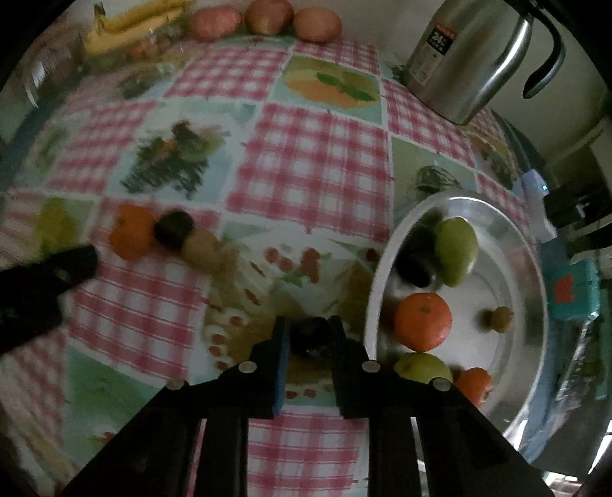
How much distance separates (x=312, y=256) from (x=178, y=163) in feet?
0.43

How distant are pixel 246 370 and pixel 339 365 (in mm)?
35

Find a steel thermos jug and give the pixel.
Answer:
(470, 61)

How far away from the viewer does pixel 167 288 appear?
0.14 meters

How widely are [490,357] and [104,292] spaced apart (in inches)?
13.27

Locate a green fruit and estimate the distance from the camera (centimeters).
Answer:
[457,250], 14.2 centimeters

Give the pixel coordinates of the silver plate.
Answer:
[531,306]

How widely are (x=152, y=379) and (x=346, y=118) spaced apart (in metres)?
0.27

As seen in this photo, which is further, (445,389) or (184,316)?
(184,316)

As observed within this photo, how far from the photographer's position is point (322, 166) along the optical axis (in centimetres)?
17.4

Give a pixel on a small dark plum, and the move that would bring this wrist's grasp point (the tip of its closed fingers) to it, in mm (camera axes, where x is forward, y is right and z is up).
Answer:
[311,337], offset (-13, 2, -1)

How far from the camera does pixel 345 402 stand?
0.07 m

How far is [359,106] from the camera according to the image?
200 mm

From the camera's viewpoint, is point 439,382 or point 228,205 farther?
point 228,205

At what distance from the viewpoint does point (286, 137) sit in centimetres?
17.7

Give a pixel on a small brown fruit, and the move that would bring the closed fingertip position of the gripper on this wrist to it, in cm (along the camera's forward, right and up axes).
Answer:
(499, 319), offset (2.2, 17.2, -1.4)

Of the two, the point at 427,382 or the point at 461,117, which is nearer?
the point at 427,382

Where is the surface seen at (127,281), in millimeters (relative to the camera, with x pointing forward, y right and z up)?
(133, -127, -13)

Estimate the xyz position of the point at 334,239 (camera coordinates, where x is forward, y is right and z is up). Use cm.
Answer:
(16.2, 2.0, 1.6)

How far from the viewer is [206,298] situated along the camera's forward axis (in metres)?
0.14

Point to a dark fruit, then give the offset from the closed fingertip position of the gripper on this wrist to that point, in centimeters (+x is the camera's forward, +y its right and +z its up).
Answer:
[414,263], offset (1.9, 7.4, 3.6)

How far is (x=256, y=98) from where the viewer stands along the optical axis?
184mm

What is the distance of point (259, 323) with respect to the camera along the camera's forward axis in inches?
5.59
